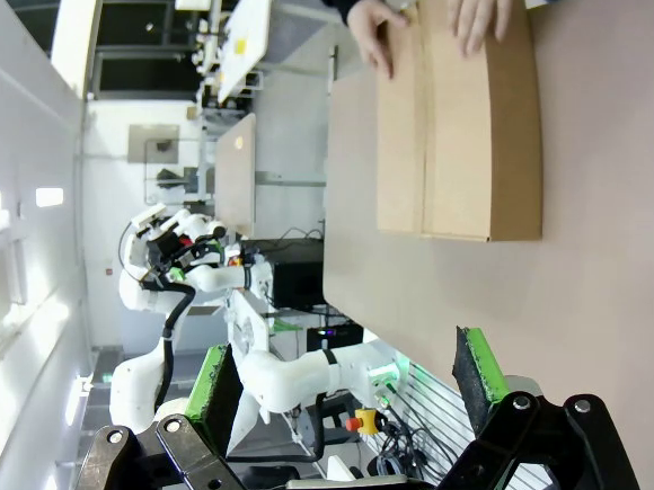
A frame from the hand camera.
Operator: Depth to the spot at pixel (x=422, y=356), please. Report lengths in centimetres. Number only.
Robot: 72.2
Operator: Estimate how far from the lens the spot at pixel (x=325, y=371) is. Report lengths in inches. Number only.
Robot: 37.3
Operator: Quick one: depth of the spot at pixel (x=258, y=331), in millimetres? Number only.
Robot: 1988
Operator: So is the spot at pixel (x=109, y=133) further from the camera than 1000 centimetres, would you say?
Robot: No
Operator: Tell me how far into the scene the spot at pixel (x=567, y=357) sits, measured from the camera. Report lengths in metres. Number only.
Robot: 0.437
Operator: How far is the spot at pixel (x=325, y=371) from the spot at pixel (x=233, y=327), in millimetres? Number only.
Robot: 1646
